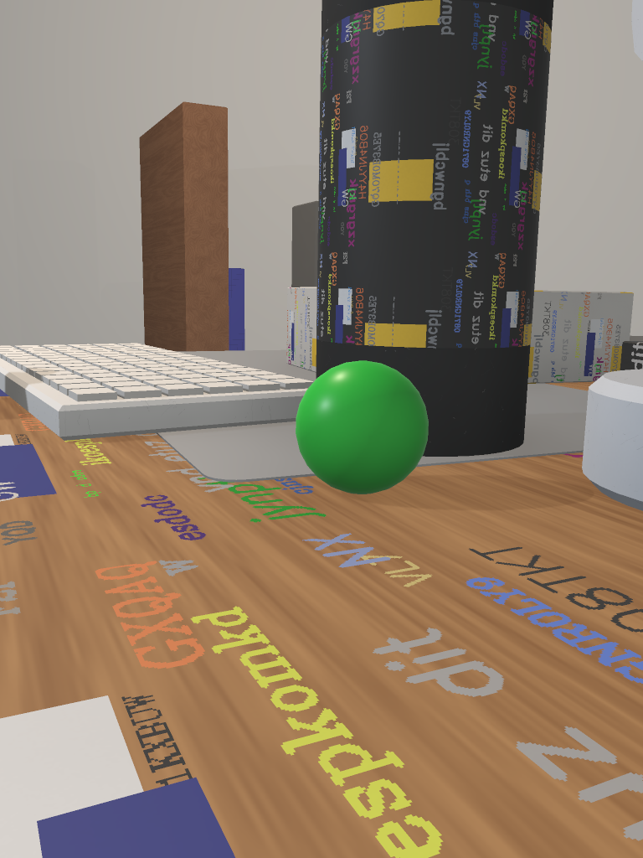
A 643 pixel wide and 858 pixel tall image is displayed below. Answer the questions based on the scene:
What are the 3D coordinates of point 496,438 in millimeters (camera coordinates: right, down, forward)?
(66, 4, 280)

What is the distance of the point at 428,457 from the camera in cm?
27.1

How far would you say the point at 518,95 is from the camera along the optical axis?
258 mm

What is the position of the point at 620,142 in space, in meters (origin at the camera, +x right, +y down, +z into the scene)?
(1.381, -1.319, 3.408)

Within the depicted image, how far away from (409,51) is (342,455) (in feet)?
0.474

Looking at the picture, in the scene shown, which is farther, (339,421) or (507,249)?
(507,249)

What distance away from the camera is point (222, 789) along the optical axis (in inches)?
3.53

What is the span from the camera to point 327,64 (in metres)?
0.276

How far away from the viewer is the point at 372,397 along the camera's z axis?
204 millimetres

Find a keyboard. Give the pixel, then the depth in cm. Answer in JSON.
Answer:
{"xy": [138, 401], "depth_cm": 30.3}

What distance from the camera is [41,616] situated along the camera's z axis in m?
0.136

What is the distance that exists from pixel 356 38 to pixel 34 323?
14.337 ft

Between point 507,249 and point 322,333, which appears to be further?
point 322,333

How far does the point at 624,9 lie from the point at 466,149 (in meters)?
3.775

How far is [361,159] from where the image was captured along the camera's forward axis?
264mm

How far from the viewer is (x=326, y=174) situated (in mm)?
282

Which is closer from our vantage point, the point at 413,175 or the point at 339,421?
the point at 339,421

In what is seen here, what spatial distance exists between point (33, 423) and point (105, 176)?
4068mm
